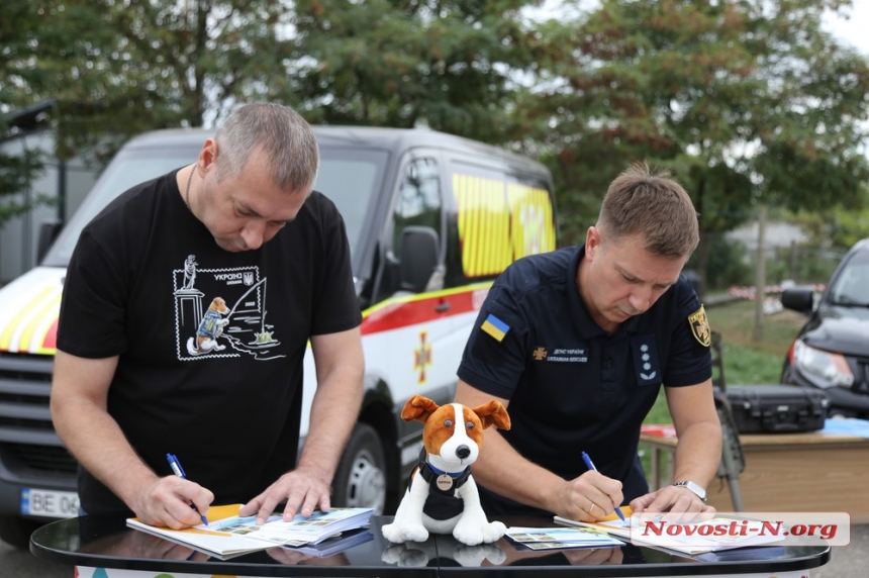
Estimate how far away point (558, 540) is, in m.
2.442
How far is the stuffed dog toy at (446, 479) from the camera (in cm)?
233.4
